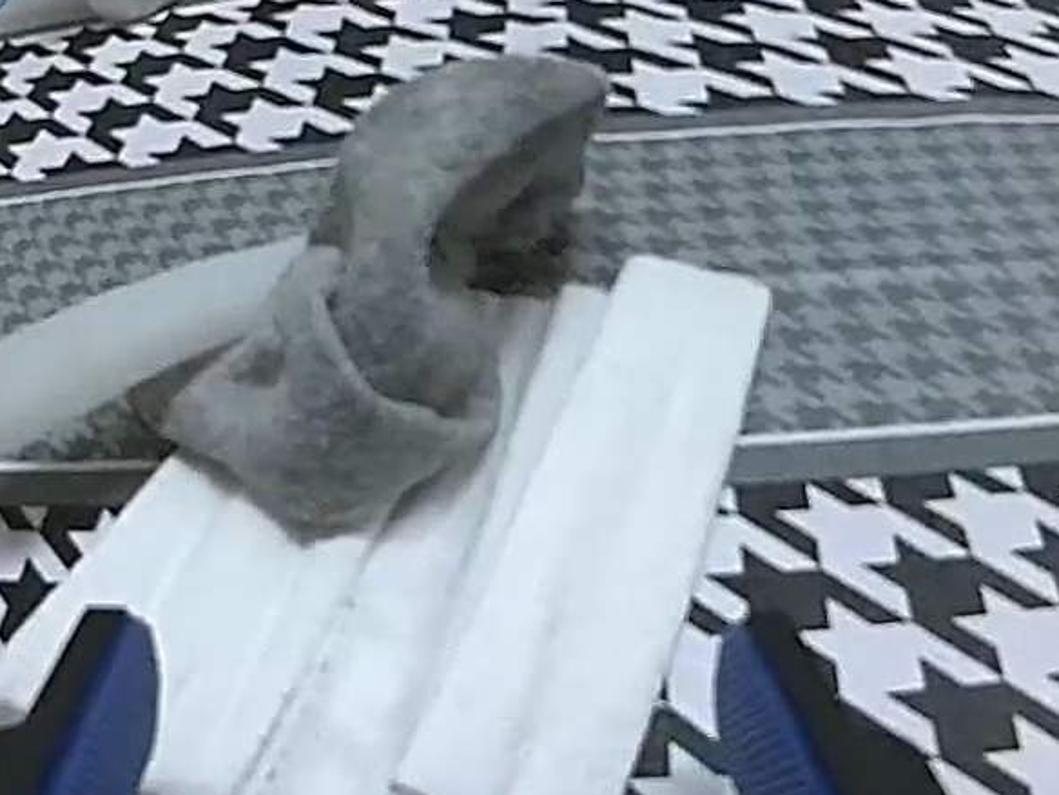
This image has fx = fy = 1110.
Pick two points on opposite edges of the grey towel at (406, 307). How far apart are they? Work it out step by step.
Physical size: about 9.3 cm
Edge pixels: (248, 499), (599, 73)
Size in pixels = sqrt((599 - 248)^2 + (499 - 73)^2) = 552 px
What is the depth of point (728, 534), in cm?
16.8
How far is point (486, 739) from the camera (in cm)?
13.7
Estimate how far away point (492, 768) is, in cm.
13.4
